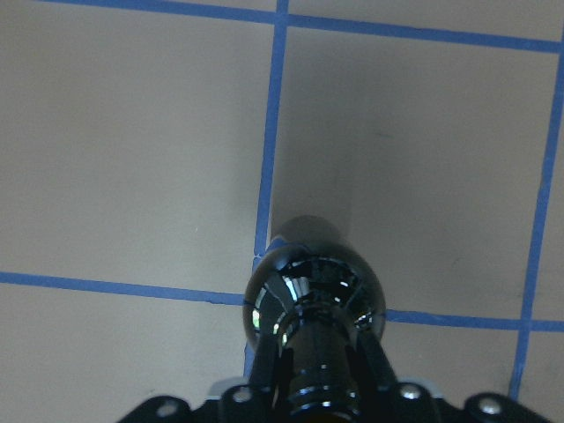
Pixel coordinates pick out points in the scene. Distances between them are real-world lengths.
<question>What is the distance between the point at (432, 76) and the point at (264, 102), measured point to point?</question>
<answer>14.1 centimetres.</answer>
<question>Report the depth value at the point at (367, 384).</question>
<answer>13.1 centimetres.</answer>
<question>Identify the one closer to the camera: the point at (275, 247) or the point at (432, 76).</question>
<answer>The point at (275, 247).</answer>
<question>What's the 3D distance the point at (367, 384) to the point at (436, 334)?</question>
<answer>26.0 centimetres.</answer>
